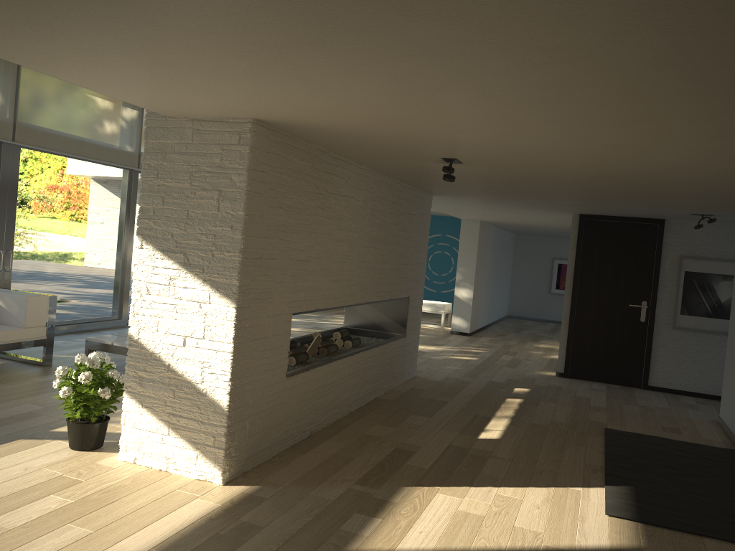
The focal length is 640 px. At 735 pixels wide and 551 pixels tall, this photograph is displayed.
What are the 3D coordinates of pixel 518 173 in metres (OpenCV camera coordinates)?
(1.08, -0.67, 4.55)

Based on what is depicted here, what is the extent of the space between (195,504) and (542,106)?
2.44 metres

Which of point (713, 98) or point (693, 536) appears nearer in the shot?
point (713, 98)

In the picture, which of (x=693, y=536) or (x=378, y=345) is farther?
(x=378, y=345)

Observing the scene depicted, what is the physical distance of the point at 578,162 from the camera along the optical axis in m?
3.81

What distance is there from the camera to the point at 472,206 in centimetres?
780

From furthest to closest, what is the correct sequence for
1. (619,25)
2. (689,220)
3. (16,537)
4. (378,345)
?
(689,220) > (378,345) > (16,537) > (619,25)

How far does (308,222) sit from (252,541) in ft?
6.41

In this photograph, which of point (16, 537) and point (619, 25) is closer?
point (619, 25)

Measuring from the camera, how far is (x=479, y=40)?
6.00 feet

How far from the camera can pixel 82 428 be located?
368cm

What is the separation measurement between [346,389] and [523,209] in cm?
376

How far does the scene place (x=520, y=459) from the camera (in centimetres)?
429

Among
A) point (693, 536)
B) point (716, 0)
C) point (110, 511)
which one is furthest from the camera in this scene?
point (693, 536)

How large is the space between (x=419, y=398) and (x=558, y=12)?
15.2 ft

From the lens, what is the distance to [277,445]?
3.95 metres

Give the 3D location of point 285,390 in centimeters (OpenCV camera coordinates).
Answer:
(-51, 77, 399)

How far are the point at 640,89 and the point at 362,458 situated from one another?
109 inches

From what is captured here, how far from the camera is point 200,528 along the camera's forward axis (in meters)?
2.88

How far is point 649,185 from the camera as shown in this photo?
4.53 metres

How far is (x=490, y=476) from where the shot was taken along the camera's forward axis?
3917mm

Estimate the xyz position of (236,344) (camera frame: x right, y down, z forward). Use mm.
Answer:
(-697, 408, 3385)

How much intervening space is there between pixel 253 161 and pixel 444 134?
1013mm
